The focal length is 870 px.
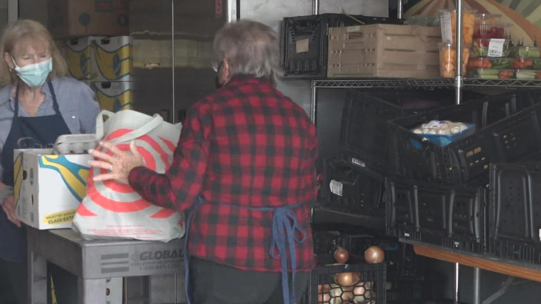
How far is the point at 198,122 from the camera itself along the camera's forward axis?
2.55 meters

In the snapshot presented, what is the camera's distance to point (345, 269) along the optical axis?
3885 mm

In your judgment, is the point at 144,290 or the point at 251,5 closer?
the point at 144,290

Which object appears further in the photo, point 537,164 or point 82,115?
point 82,115

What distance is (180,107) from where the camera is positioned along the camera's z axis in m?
5.19

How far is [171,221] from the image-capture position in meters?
2.75

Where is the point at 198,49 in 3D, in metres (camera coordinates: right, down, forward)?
(-0.41, -0.58, 4.92)

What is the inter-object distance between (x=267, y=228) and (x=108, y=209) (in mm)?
496

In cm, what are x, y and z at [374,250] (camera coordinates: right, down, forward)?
(49, 46, 406)

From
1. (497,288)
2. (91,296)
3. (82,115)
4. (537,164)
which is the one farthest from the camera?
(497,288)

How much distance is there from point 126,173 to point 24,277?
1209 mm

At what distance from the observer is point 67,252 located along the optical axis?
2796mm

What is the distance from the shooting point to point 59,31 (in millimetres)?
6399

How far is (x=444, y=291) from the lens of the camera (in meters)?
4.86

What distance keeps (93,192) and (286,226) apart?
0.61 meters

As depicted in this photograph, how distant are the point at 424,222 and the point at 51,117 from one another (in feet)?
5.32

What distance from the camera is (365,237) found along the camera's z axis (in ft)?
13.9

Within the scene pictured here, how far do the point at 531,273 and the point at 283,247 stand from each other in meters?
1.14

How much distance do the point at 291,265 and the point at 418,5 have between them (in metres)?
2.89

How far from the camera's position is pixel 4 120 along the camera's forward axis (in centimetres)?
358

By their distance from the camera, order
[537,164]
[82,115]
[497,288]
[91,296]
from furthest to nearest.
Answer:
[497,288] > [82,115] > [537,164] > [91,296]

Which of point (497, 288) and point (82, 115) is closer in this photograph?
point (82, 115)

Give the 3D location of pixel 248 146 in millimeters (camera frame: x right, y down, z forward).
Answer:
(-64, -17, 2567)
